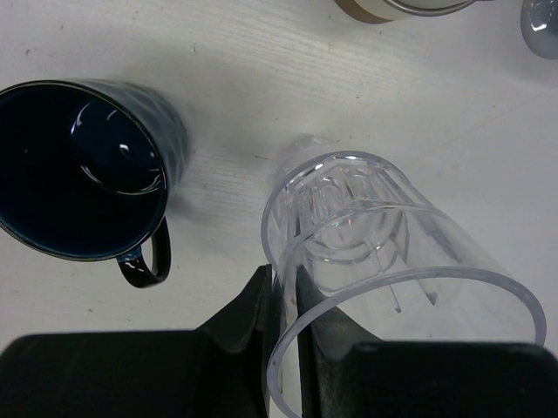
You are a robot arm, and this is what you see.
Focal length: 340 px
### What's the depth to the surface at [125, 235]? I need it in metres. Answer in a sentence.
The estimated depth of the surface at [125, 235] from the camera is 0.185 m.

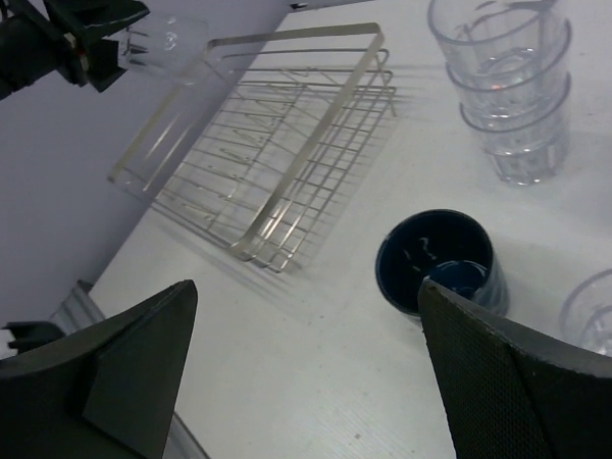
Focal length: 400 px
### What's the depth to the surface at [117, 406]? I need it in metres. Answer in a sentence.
The estimated depth of the surface at [117, 406] from the camera is 0.093 m.

